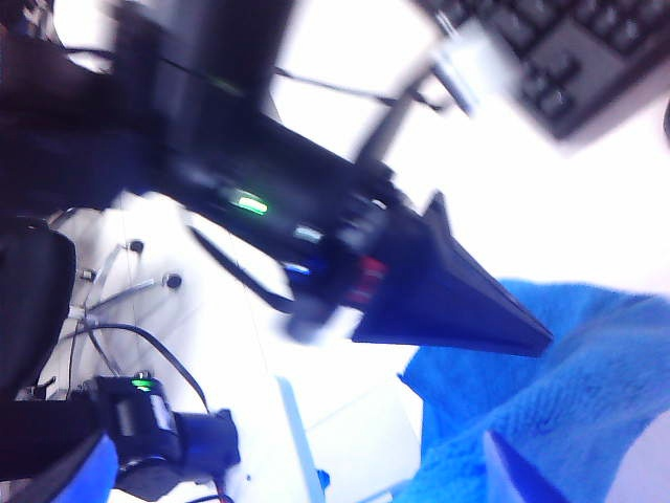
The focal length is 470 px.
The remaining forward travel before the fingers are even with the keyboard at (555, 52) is 0.305 meters.
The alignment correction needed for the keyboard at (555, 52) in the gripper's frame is 0.155 meters to the right and 0.023 meters up.
